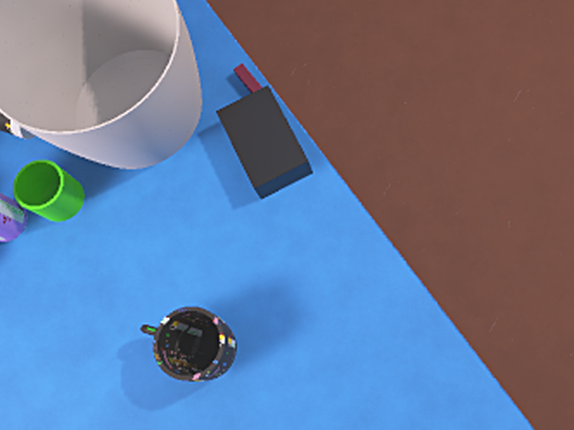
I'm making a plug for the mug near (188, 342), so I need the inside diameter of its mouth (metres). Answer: 0.069m
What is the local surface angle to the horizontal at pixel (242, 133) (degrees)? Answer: 0°
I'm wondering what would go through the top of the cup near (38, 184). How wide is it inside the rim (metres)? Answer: 0.056m
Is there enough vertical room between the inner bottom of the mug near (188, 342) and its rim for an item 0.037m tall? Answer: yes
